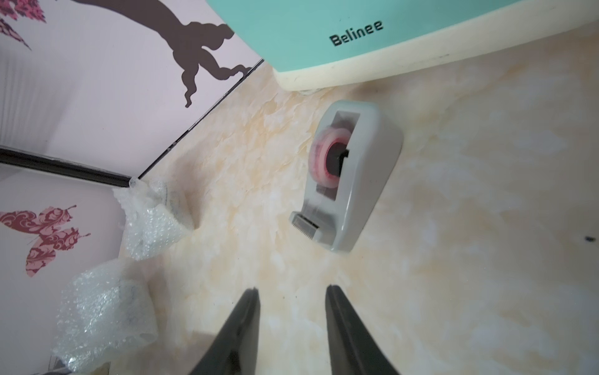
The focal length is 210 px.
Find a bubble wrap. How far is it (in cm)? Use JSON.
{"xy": [154, 206], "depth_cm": 32.6}
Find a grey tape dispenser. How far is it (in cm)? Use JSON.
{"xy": [331, 217], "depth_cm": 17.7}
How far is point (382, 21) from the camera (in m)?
0.148
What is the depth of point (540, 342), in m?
0.112
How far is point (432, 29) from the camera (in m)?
0.140
